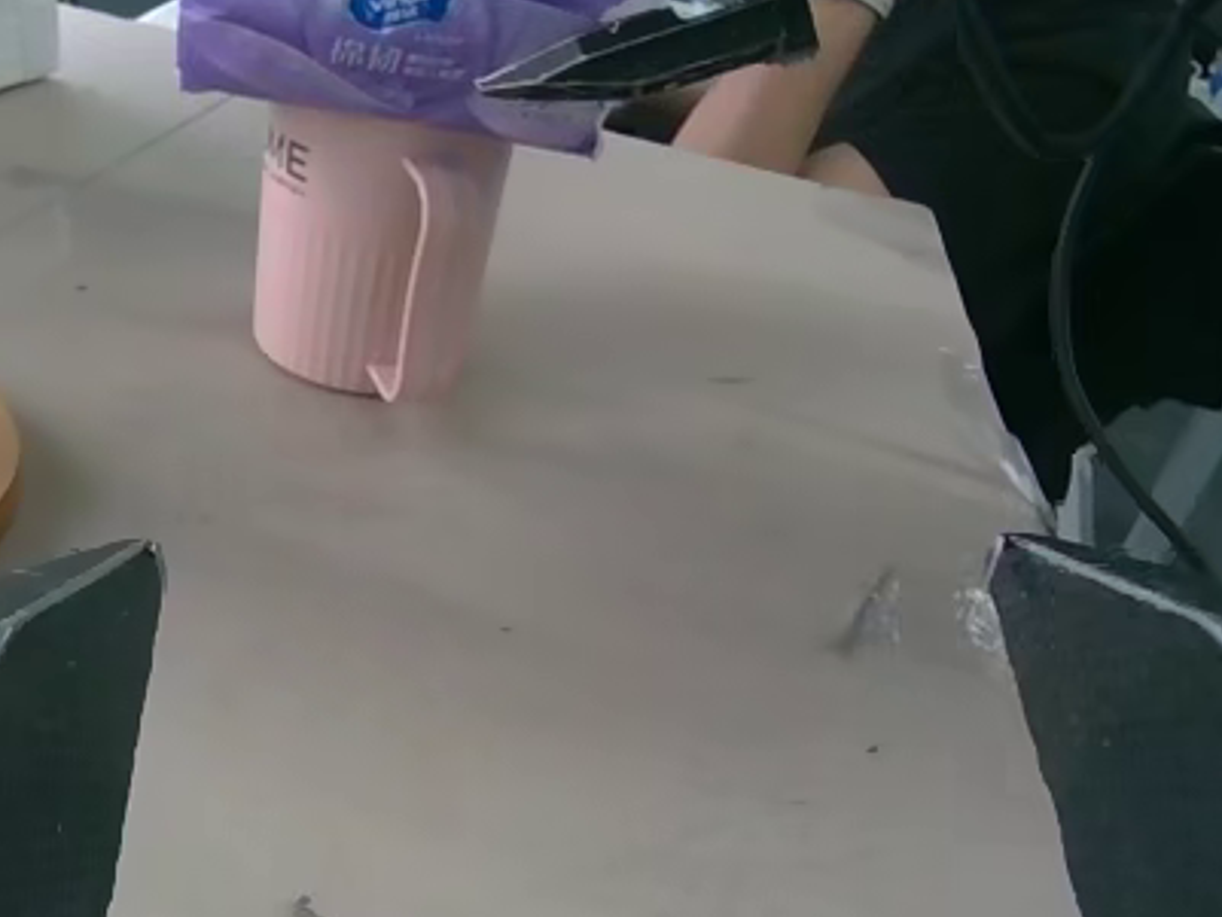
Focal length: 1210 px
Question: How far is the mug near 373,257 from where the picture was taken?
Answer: ~36.1 centimetres

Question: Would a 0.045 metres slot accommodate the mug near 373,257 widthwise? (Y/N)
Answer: N

